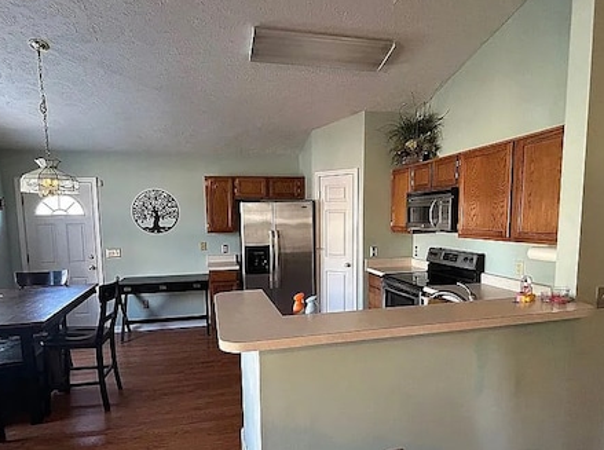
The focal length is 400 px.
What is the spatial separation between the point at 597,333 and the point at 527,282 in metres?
0.46

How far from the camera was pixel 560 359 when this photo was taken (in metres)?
2.02

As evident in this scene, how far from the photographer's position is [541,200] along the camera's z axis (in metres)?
2.58

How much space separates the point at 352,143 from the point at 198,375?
2.91 m

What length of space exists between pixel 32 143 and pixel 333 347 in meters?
4.79

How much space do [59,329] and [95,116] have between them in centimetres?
214

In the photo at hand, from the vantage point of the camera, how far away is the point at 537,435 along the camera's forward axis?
2.01 m

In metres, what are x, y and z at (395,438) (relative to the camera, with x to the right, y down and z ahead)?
(0.43, 0.99, 1.79)

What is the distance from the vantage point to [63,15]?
8.65ft

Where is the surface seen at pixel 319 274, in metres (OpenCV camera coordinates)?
(0.22, 0.64, 5.03)

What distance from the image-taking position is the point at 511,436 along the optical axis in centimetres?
196

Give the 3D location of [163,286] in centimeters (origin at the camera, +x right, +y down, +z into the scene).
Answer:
(-176, 79, 495)

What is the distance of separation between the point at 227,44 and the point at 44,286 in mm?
2972

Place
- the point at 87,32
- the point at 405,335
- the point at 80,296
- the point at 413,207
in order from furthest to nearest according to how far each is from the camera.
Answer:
the point at 413,207
the point at 80,296
the point at 87,32
the point at 405,335

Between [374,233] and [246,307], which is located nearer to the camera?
[246,307]

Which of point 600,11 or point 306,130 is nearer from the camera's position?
point 600,11

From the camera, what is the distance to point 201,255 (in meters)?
5.50

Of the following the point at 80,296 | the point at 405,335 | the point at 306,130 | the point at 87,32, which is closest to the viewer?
the point at 405,335

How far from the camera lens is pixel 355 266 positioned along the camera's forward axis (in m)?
4.57

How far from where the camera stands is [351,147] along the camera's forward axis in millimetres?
4532

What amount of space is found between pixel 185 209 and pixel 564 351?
457 centimetres

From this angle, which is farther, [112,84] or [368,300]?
[368,300]

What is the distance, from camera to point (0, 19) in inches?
104
